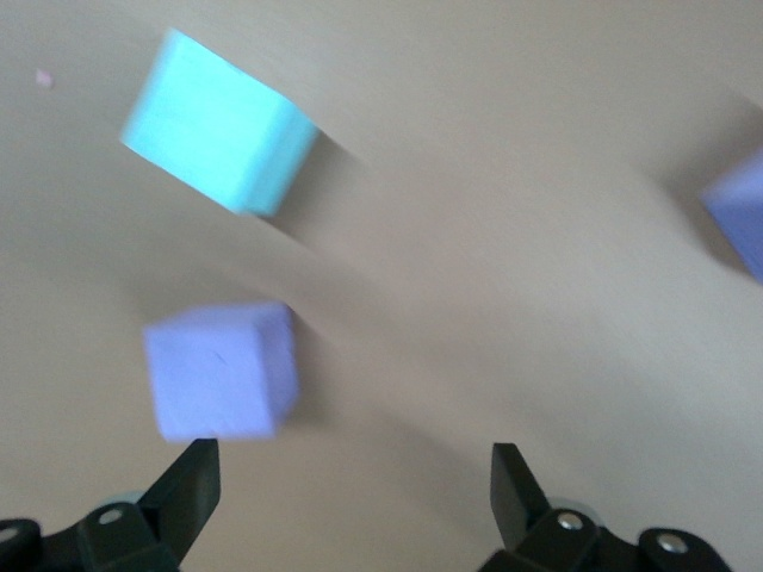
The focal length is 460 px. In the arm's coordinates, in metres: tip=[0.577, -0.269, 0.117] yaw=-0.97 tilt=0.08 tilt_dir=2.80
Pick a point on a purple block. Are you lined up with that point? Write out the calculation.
Purple block: at (221, 360)
Going straight down, the gripper lands at: (380, 365)
Offset right in the image ≈ -0.076 m
Offset up in the image ≈ 0.020 m
Image right, in the arm's axes = (cos(yaw), sin(yaw)) = (cos(-0.97), sin(-0.97)) = (0.565, -0.825)
Image up, in the arm's axes = (-sin(yaw), cos(yaw)) = (0.825, 0.565)
Move = offset right * image right + offset up * image up = -0.076 * (0.565, -0.825) + 0.020 * (0.825, 0.565) = (-0.026, 0.074) m
Target = tip + move = (0.577, -0.269) + (-0.026, 0.074) = (0.551, -0.195) m
Length of the move = sqrt((-0.026)^2 + 0.074^2) = 0.078 m
Lined up (within 0.02 m)? 0.078 >= 0.02, so no
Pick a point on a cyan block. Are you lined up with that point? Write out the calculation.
Cyan block: at (205, 122)
Going straight down, the gripper lands at: (380, 365)
Offset right in the image ≈ -0.073 m
Offset up in the image ≈ 0.134 m
Image right, in the arm's axes = (cos(yaw), sin(yaw)) = (cos(-0.97), sin(-0.97)) = (0.565, -0.825)
Image up, in the arm's axes = (-sin(yaw), cos(yaw)) = (0.825, 0.565)
Move = offset right * image right + offset up * image up = -0.073 * (0.565, -0.825) + 0.134 * (0.825, 0.565) = (0.069, 0.136) m
Target = tip + move = (0.577, -0.269) + (0.069, 0.136) = (0.646, -0.133) m
Length of the move = sqrt(0.069^2 + 0.136^2) = 0.153 m
Lined up (within 0.02 m)? 0.153 >= 0.02, so no
